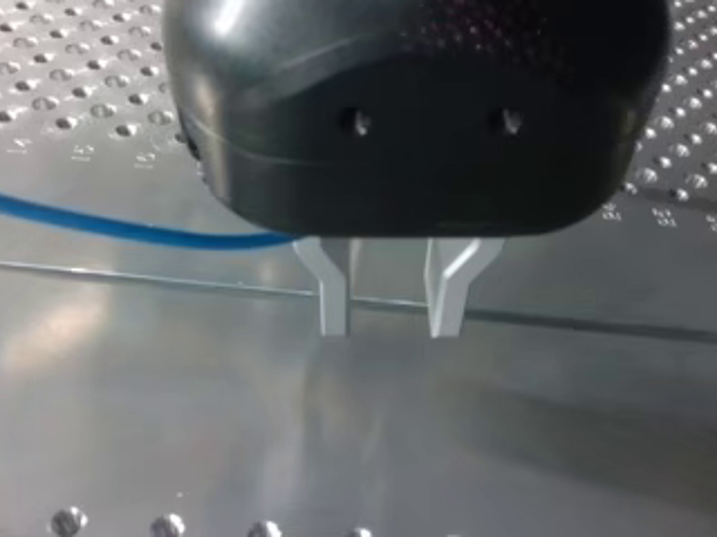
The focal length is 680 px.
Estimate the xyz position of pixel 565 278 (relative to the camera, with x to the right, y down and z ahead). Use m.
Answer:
(0.064, 0.003, 0.213)

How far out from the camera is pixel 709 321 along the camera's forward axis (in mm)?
209

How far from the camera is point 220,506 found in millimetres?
144

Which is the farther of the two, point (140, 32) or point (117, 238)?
point (140, 32)

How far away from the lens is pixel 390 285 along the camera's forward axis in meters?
0.200

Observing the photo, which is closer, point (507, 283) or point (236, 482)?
point (236, 482)

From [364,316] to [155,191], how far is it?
0.261 feet

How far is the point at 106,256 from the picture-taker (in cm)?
19.1

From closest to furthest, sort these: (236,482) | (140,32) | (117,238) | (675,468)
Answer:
(236,482)
(675,468)
(117,238)
(140,32)

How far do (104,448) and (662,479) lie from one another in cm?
13.2

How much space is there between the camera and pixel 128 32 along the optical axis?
0.926 ft

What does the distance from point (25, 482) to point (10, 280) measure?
0.200 feet

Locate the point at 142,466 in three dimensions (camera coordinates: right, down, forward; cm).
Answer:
(-4.8, 4.4, 14.8)

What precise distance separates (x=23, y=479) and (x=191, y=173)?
0.369 feet

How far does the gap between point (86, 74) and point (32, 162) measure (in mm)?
55

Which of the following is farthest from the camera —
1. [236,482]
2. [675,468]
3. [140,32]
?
[140,32]

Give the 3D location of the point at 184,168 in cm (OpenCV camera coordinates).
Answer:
(-5.7, -3.3, 22.4)

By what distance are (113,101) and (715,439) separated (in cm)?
21.9

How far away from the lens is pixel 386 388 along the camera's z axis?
0.568 ft

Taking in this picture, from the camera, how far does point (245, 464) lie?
5.99 inches

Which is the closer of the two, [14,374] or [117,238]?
[14,374]

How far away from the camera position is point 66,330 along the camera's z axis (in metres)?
0.171

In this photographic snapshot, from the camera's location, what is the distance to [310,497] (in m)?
0.149
